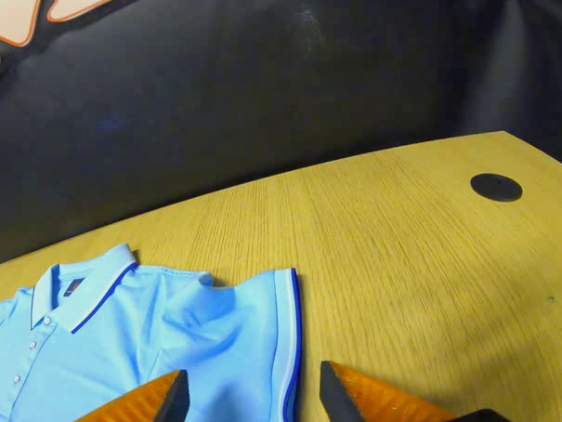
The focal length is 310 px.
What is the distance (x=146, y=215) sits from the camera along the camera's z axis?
395 millimetres

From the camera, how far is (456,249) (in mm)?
190

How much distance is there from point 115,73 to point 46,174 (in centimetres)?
19.8

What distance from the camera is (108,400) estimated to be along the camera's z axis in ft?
0.43

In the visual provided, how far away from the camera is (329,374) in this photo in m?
0.12

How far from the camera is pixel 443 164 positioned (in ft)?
1.01

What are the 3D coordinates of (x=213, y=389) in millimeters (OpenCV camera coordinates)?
(-35, 111, 133)

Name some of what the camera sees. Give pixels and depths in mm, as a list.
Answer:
- wooden table (439,277): 172 mm

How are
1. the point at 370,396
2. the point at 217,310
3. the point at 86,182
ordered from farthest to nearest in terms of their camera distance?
1. the point at 86,182
2. the point at 217,310
3. the point at 370,396

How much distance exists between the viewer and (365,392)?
0.10 meters

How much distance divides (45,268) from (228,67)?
0.42m

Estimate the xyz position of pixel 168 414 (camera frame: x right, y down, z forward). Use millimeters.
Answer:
(-42, 89, 84)

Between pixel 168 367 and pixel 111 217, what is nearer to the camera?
pixel 168 367

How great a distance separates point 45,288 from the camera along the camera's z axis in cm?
27.0

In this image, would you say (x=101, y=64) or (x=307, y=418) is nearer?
(x=307, y=418)

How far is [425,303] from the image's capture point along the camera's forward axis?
6.20 inches

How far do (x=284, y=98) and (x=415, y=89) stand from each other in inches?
7.12

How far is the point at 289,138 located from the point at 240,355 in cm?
29.6
